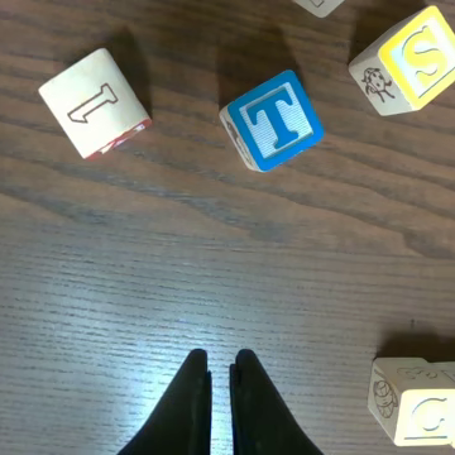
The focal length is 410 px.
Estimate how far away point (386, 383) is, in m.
0.20
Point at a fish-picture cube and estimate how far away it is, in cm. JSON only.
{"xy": [415, 61], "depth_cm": 16.1}
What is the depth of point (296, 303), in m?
0.21
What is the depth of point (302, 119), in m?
0.16
